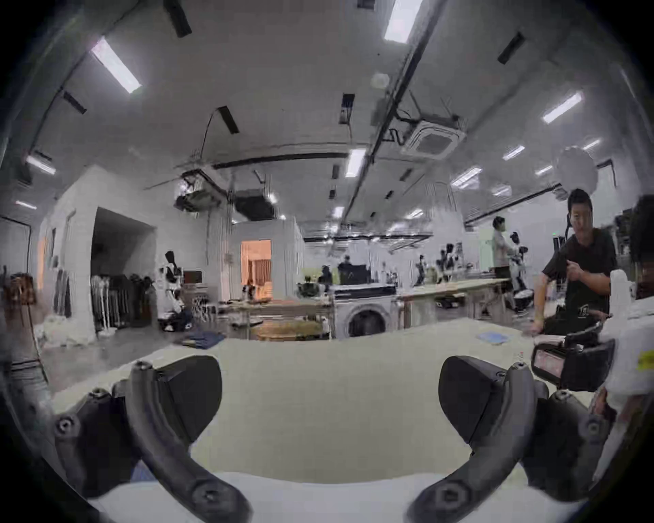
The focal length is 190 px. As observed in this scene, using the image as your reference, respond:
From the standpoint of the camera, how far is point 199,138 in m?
4.264

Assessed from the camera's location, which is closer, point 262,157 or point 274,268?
point 262,157

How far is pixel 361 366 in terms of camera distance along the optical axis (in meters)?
0.716

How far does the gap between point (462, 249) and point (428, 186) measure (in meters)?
2.744

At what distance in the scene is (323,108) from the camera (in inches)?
160.59

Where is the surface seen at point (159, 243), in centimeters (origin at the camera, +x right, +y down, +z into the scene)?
(-424.6, -46.0, 370.6)

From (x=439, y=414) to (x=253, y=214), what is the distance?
6560mm

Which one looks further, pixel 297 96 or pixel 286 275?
pixel 286 275

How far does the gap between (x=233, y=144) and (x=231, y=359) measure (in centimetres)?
644.7

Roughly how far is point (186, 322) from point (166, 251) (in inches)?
93.99

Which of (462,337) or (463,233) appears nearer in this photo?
(462,337)

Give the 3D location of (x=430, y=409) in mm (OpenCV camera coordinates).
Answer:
(274, 393, 370)

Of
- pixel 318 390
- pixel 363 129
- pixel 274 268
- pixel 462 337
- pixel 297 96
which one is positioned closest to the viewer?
pixel 318 390

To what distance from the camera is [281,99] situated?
359.7cm

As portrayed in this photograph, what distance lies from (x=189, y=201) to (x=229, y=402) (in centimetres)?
619.7

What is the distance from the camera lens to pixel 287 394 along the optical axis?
0.523 m

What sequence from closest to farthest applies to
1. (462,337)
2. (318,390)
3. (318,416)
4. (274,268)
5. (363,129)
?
(318,416) → (318,390) → (462,337) → (363,129) → (274,268)

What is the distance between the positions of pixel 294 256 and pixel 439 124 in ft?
18.647

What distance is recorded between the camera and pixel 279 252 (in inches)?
257.93

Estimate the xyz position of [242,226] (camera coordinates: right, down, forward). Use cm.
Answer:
(-305.8, -129.2, 649.4)

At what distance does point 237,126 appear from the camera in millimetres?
4290

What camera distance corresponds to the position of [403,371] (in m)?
0.622

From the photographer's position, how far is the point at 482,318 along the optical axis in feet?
8.854
